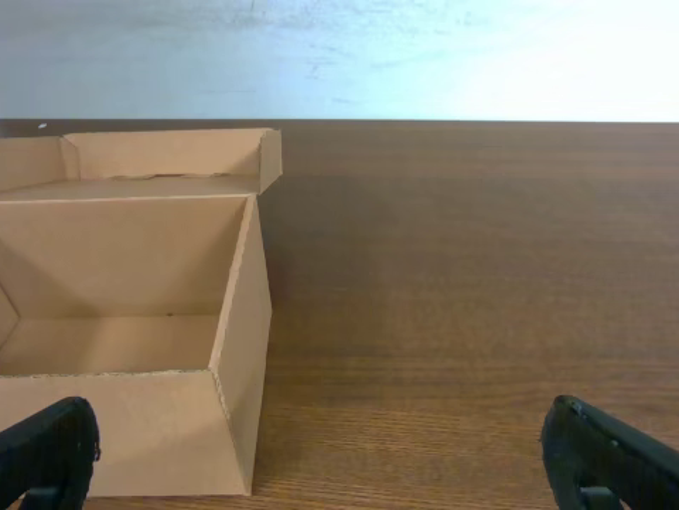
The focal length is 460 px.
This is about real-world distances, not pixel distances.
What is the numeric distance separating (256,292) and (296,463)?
3.89 inches

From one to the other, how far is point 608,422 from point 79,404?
0.098 metres

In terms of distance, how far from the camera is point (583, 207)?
434mm

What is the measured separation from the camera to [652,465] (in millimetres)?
67

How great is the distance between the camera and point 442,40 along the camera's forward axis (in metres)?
0.533

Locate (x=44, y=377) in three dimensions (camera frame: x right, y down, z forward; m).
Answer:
(-0.114, 0.047, 0.173)

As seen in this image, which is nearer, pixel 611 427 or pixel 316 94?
pixel 611 427

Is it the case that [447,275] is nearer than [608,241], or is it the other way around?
[447,275]

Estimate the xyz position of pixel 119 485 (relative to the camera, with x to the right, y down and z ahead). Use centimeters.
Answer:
(-11.0, 11.5, 22.4)

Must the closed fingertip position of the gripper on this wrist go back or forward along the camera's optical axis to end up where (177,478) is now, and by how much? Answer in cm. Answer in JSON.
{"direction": "forward", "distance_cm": 12.5}

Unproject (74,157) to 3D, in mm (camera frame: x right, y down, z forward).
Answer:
(-212, -77, 359)

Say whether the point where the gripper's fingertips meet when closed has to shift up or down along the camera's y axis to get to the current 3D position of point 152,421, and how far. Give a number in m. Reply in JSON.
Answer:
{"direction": "down", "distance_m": 0.036}

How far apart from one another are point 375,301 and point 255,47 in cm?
37.8

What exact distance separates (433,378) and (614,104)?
47.0 centimetres

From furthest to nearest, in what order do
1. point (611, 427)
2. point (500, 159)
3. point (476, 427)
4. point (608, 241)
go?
point (500, 159) → point (608, 241) → point (476, 427) → point (611, 427)

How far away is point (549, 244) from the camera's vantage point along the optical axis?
1.285 ft

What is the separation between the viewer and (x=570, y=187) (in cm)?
46.1

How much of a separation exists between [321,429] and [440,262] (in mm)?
173

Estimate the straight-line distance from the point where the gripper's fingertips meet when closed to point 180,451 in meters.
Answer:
0.142

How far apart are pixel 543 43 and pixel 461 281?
0.341 meters

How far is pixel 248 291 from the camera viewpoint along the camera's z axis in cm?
24.5

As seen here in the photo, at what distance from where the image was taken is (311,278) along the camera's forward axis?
36.3cm

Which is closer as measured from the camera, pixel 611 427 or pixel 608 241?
pixel 611 427

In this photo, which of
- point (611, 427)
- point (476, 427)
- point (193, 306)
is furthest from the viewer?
point (193, 306)

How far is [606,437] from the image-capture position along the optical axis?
77mm

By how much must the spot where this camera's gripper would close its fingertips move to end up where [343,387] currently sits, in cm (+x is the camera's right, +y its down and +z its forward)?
(0.6, 4.8, 19.0)

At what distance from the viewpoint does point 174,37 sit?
0.552m
